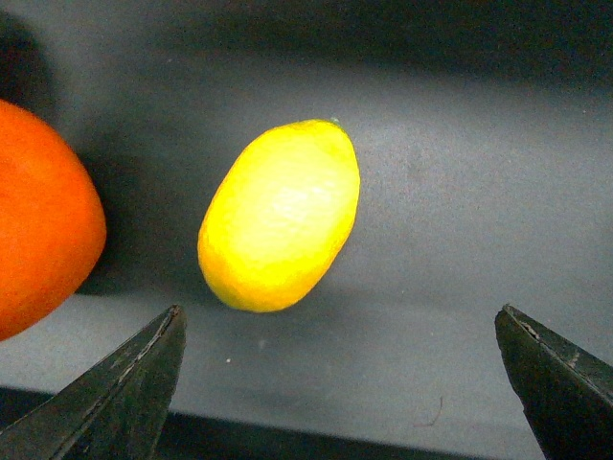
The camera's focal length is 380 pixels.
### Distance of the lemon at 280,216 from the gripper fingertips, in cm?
About 4.5 cm.

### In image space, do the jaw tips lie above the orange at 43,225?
No.

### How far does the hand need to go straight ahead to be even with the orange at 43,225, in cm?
About 4.1 cm.

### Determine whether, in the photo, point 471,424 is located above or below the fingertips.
In the photo, point 471,424 is below the fingertips.

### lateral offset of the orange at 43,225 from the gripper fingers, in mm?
Around 101 mm to the left.

